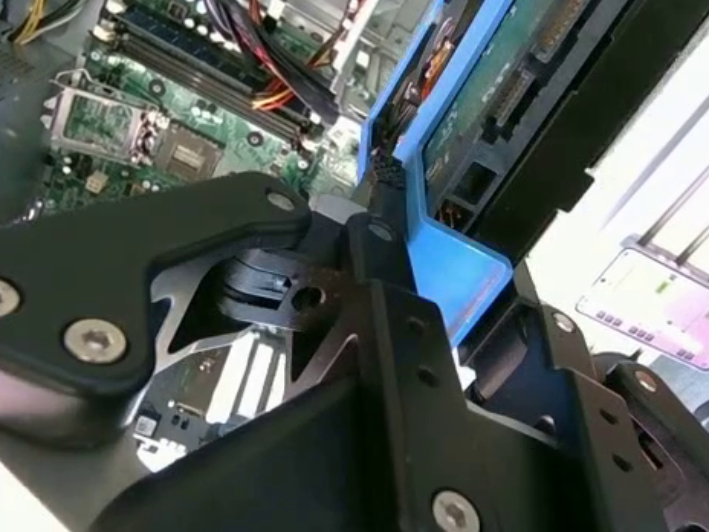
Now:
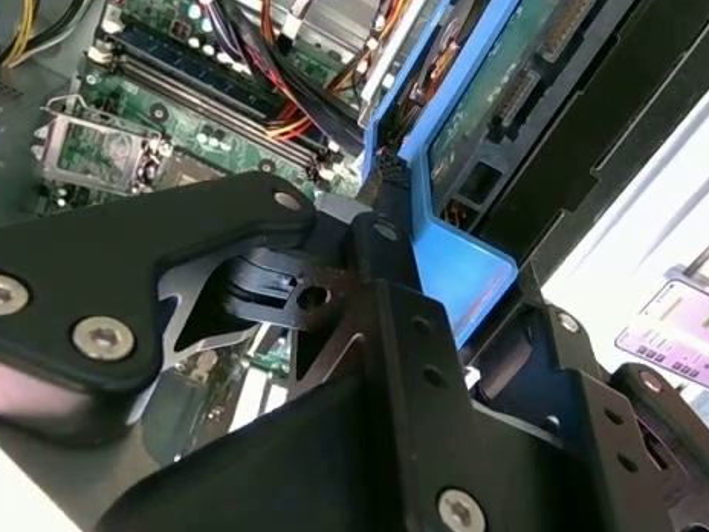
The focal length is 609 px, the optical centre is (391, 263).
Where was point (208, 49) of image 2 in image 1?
[202, 29]
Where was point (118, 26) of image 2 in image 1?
[121, 7]
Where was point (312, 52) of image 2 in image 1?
[296, 33]
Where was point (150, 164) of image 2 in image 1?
[148, 135]
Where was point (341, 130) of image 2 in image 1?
[320, 101]
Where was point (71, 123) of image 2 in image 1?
[76, 95]
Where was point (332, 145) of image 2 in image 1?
[313, 118]
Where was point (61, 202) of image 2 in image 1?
[67, 170]
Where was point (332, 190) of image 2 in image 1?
[314, 163]
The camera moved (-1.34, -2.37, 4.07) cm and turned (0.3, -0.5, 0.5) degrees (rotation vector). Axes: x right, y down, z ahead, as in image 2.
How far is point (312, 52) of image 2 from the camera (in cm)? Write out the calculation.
Same point in image 1: (296, 33)
Lens distortion: small
Without the rotation = (296, 33) rotated by (-0.3, 0.5, -0.5) degrees = (300, 38)
Disparity in y = 38 − 52 = -14 px
Pixels from centre = 38 − 263 = -225 px
Depth = (focal length × move down − pixels from centre × move ahead) ÷ disparity = (609 × (-2.37) − (-225) × 4.07) ÷ (-14) = (-1443.33 − (-915.75)) ÷ (-14) = -527.58 ÷ (-14) = 37.7 cm
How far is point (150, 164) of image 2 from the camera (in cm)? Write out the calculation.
Same point in image 1: (148, 135)
Lens distortion: small
Without the rotation = (148, 135) rotated by (-0.3, 0.5, -0.5) degrees = (153, 141)
Disparity in y = 141 − 164 = -23 px
Pixels from centre = 141 − 263 = -122 px
Depth = (focal length × move down − pixels from centre × move ahead) ÷ disparity = (609 × (-2.37) − (-122) × 4.07) ÷ (-23) = (-1443.33 − (-496.54)) ÷ (-23) = -946.79 ÷ (-23) = 41.2 cm
